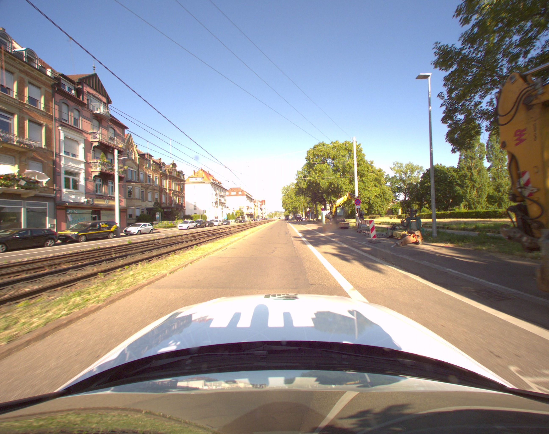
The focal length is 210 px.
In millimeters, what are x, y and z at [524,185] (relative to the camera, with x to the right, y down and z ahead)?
(5600, -670, 4678)

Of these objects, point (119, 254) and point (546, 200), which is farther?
point (119, 254)

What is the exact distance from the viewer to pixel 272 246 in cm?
1088

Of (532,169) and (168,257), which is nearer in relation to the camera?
(532,169)

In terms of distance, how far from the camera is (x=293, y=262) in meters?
6.96

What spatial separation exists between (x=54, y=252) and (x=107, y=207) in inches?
601

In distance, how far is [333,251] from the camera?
9.49m

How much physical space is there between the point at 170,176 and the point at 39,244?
39243 mm

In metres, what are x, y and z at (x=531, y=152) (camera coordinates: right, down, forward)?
(5.54, -1.36, 4.48)

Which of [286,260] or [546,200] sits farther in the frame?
[286,260]

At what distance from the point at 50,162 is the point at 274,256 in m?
25.9

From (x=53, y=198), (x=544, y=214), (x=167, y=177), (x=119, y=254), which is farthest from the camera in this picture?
(x=167, y=177)

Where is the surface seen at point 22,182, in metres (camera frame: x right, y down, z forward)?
(-21.01, -2.71, 16.86)

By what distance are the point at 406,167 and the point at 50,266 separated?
94.0 meters

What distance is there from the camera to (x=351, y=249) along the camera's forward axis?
10.2 meters

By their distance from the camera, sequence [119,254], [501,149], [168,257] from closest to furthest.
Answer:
[501,149], [168,257], [119,254]

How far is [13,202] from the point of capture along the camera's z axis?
17139 millimetres

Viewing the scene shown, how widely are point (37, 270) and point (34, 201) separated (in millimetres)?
19038

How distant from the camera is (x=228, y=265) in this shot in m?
6.66

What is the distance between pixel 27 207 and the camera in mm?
18055

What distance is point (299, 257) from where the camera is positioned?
25.9 feet

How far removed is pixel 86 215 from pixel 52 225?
3.79 metres

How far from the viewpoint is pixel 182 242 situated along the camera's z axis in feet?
44.4
